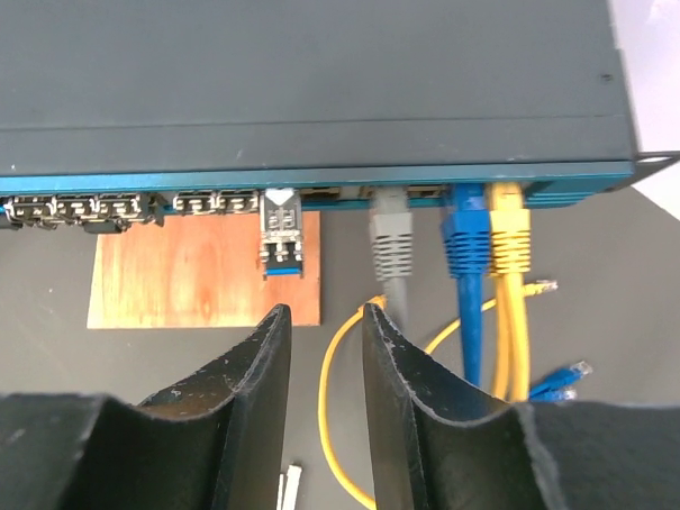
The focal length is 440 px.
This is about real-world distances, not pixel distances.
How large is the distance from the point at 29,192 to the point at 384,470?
5.45 inches

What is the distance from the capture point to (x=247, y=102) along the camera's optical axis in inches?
5.74

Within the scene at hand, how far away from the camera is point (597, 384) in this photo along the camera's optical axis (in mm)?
409

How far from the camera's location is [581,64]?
15.2 centimetres

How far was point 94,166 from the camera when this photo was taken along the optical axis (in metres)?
0.14

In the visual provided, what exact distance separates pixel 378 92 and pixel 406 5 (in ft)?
0.12

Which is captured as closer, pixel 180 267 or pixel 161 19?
pixel 161 19

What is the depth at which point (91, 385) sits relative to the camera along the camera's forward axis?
41.2cm

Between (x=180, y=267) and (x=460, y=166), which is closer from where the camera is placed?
(x=460, y=166)

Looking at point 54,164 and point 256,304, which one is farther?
point 256,304

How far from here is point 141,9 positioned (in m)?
0.15

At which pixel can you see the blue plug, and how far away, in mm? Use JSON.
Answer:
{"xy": [465, 238], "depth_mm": 154}

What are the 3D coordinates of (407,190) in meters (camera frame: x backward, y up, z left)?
(-0.162, 0.024, -0.025)

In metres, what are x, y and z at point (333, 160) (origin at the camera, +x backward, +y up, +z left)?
(-0.143, 0.031, 0.002)

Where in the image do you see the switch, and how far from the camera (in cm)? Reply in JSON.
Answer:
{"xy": [293, 70], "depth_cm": 14.8}

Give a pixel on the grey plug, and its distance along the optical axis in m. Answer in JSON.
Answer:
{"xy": [390, 244], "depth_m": 0.153}

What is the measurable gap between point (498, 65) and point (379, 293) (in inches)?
11.66

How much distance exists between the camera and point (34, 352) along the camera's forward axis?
0.42m

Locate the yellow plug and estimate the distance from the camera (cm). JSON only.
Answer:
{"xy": [509, 233], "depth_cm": 15.4}

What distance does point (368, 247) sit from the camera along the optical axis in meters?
0.44
